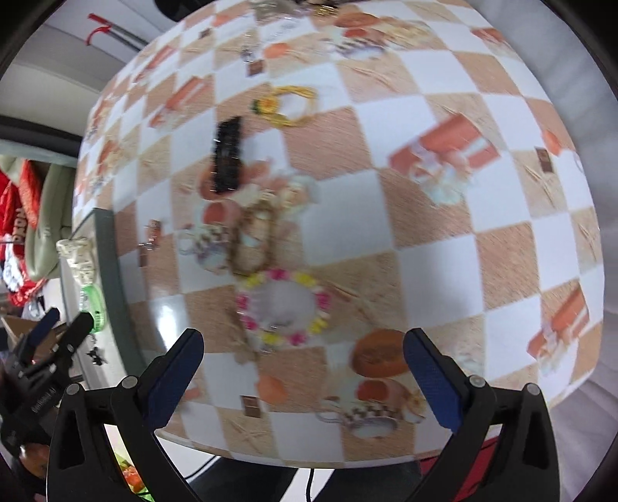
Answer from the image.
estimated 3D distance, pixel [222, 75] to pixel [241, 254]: 217 mm
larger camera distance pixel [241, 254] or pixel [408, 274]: pixel [241, 254]
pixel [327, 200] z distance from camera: 177 mm
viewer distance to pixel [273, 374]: 192 mm
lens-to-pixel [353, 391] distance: 174 mm
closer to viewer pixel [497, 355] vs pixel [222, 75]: pixel [497, 355]
